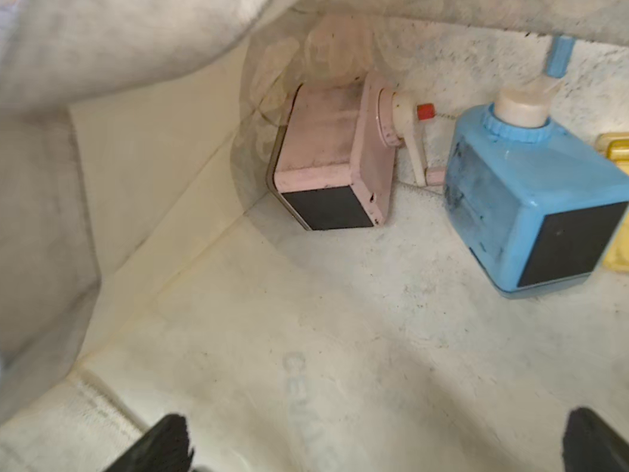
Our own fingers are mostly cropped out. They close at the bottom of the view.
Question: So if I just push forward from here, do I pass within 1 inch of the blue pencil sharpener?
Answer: No.

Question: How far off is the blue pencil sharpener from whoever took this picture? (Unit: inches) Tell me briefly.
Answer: About 6.3 inches from the camera.

